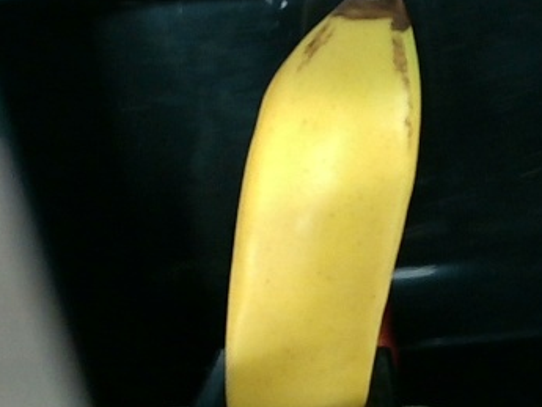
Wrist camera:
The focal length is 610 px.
Estimate depth: the yellow banana @ (322, 241). I need it in millimeters. Just the number.
124
